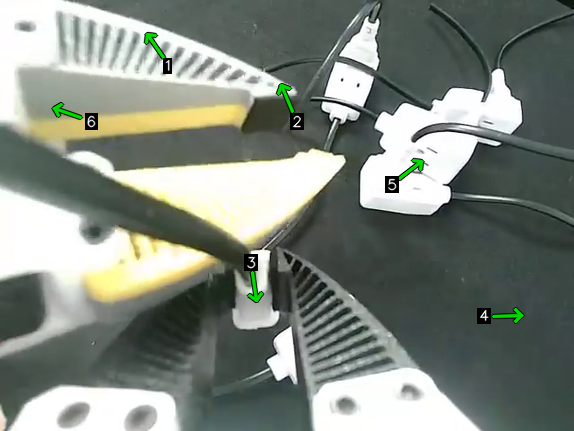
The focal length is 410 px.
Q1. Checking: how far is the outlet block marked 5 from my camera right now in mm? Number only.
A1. 246

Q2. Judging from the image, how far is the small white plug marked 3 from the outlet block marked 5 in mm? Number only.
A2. 164

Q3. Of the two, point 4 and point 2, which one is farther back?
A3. point 4

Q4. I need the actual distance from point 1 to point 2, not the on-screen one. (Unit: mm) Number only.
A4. 38

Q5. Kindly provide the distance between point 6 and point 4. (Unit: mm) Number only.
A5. 256

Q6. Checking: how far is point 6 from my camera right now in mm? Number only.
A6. 98

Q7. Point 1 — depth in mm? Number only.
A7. 107

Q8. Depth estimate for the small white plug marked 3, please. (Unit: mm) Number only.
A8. 123

